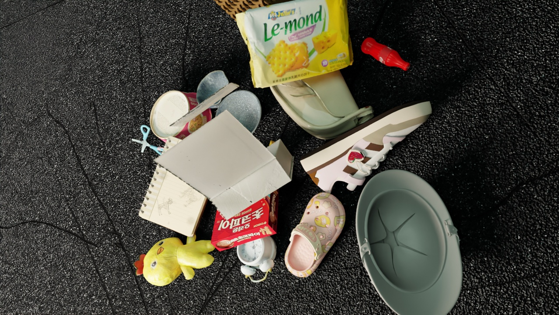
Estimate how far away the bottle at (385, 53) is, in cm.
89.3
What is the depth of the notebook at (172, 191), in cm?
102.8
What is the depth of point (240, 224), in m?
0.92
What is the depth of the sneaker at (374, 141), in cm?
83.9
